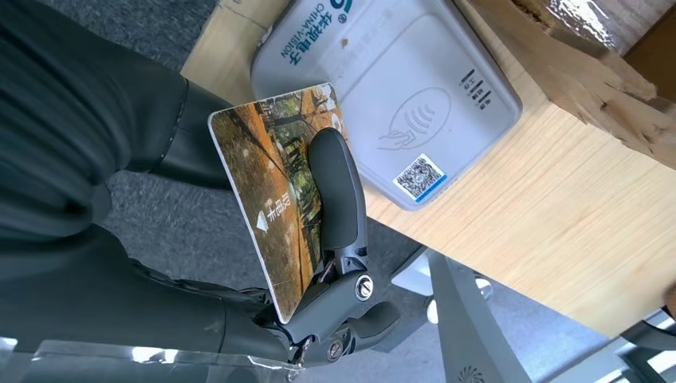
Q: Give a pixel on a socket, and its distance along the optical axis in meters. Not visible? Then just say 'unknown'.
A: unknown
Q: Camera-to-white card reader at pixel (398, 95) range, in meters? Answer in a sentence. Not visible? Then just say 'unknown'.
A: The camera is 0.152 m from the white card reader at pixel (398, 95).
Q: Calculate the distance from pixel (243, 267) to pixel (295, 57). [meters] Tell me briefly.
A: Straight line: 1.162 m.
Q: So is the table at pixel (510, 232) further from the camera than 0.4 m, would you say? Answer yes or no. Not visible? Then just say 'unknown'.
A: No.
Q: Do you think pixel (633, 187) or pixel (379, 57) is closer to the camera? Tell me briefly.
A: Pixel (379, 57) is the nearer one.
